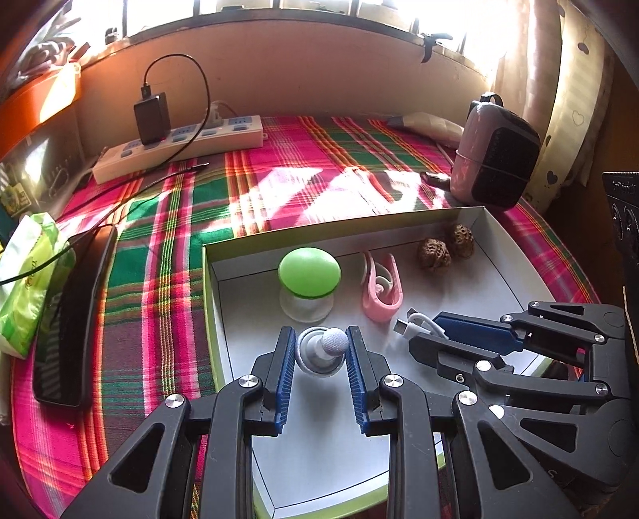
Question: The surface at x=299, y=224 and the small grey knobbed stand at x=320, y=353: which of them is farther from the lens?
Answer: The surface at x=299, y=224.

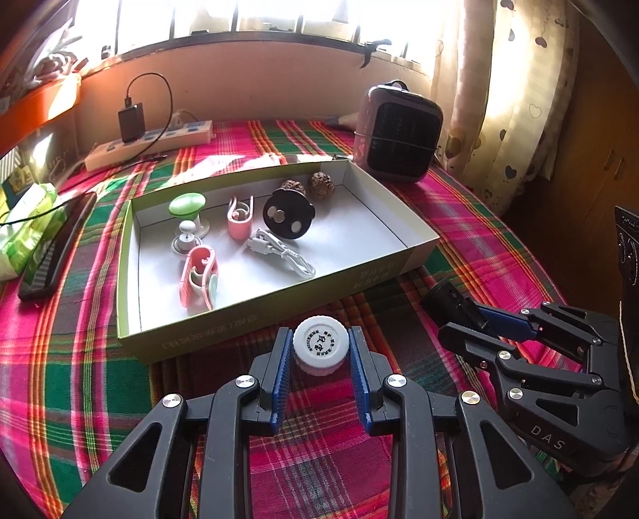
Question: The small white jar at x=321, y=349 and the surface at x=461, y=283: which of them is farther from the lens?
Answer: The surface at x=461, y=283.

